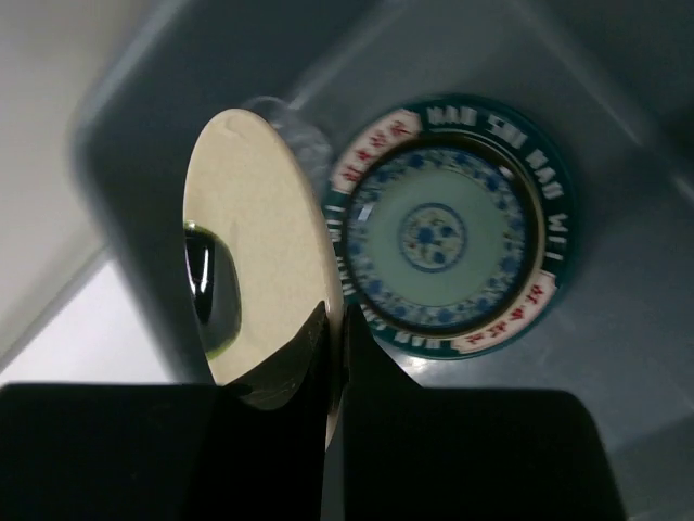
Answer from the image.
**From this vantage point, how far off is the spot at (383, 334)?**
Estimated at 0.345 m.

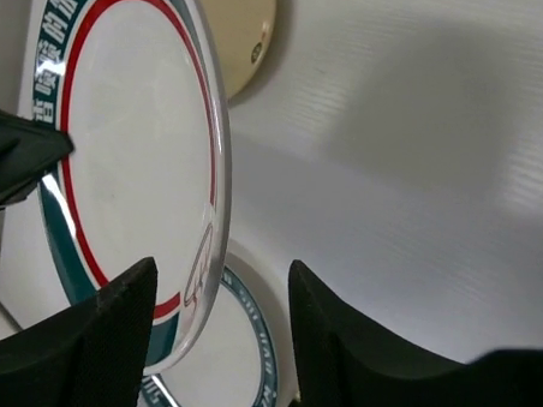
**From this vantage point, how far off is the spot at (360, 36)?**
Estimated at 0.339 m.

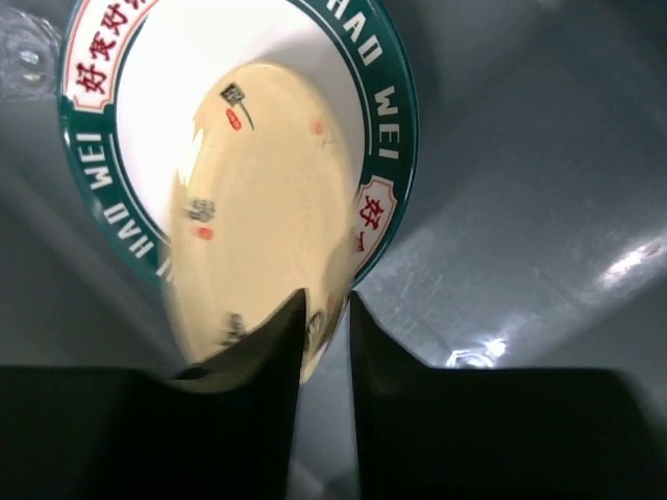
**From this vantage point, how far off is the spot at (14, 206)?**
Estimated at 0.300 m.

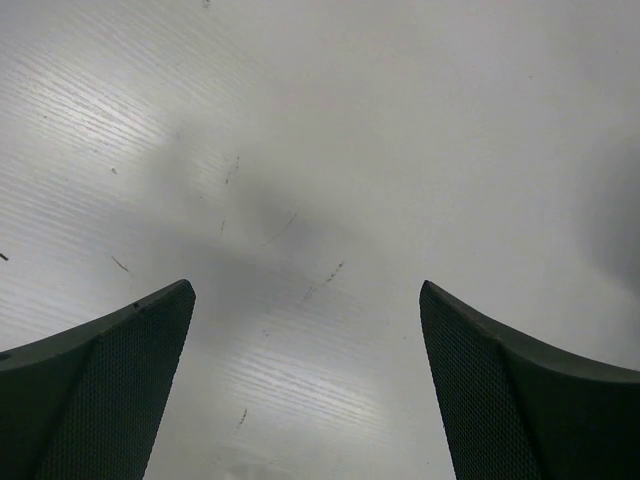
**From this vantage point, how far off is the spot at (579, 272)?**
Estimated at 0.396 m.

